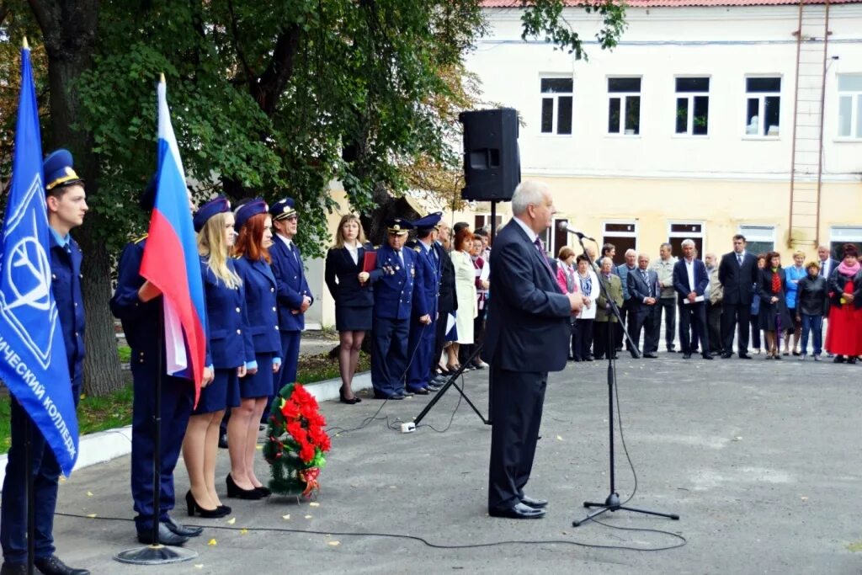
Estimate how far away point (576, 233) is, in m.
8.035
